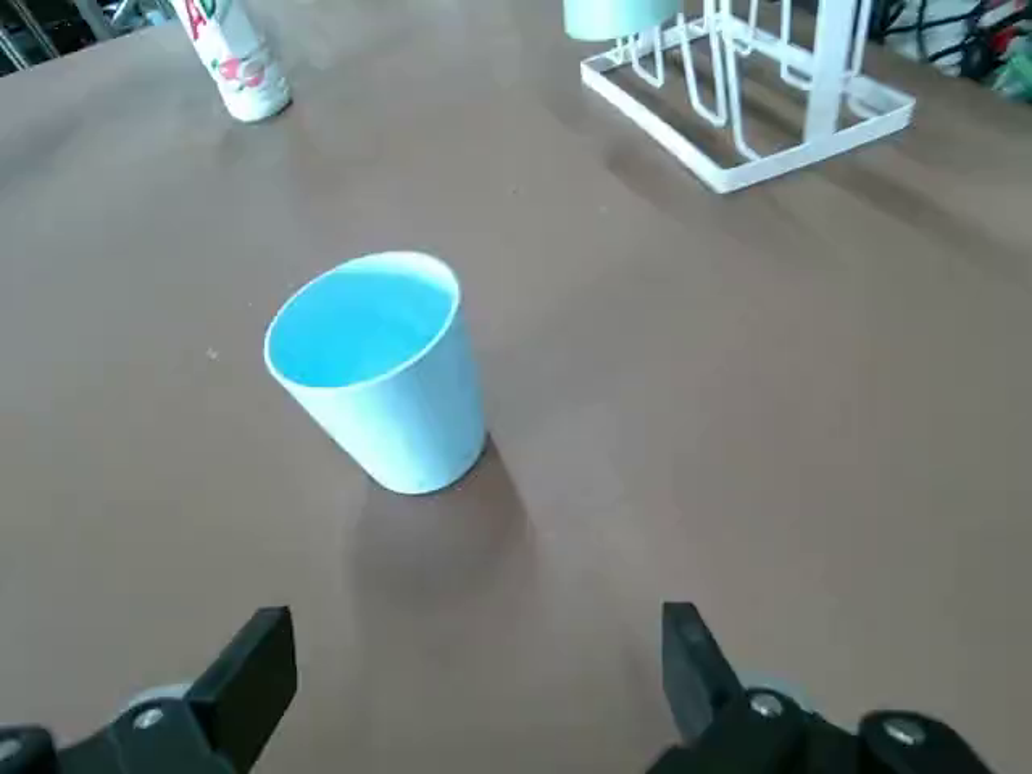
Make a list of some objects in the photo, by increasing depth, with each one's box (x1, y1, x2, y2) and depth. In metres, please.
- light blue cup: [264, 252, 485, 495], 0.279 m
- white cup rack: [580, 0, 914, 194], 0.411 m
- white can: [173, 0, 292, 123], 0.602 m

